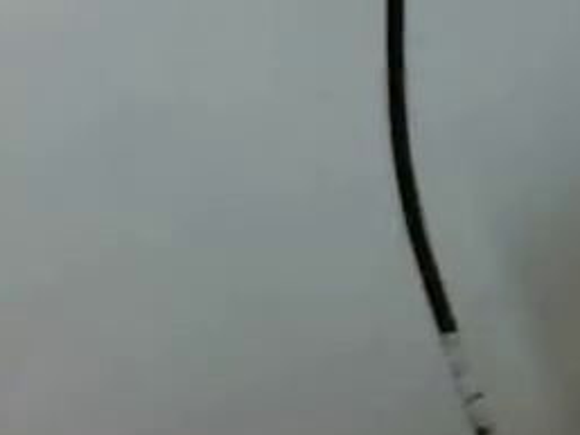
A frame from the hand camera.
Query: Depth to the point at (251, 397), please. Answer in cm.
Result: 14.3 cm
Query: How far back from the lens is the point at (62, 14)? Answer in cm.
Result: 14.4 cm
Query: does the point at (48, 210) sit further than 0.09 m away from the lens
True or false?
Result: true
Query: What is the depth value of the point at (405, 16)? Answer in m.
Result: 0.157 m
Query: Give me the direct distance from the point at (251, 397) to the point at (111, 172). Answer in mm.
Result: 27 mm
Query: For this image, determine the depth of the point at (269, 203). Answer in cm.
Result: 14.8 cm
